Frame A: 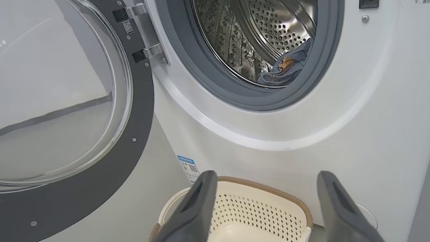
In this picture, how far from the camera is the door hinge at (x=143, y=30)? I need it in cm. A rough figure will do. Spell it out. Fifty-one centimetres
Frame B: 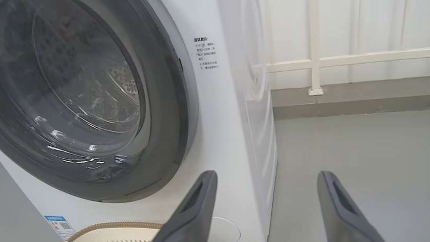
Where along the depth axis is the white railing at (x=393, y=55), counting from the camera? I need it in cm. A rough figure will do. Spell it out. One hundred centimetres
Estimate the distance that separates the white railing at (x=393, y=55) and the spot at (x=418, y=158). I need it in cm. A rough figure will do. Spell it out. Fifty-one centimetres
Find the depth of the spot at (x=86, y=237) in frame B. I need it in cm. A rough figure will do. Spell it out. Sixty-one centimetres
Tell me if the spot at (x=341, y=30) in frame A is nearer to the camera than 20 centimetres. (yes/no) No
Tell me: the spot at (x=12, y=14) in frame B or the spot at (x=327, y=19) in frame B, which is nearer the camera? The spot at (x=12, y=14) in frame B
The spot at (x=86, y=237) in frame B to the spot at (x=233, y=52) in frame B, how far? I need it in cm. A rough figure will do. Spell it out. Fifty-three centimetres
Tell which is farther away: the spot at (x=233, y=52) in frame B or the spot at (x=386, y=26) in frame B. The spot at (x=386, y=26) in frame B
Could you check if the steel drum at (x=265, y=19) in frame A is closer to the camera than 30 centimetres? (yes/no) No
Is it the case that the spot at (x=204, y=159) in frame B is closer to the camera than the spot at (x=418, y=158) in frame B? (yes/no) Yes
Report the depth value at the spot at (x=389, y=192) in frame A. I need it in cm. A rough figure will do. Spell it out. Thirty-six centimetres
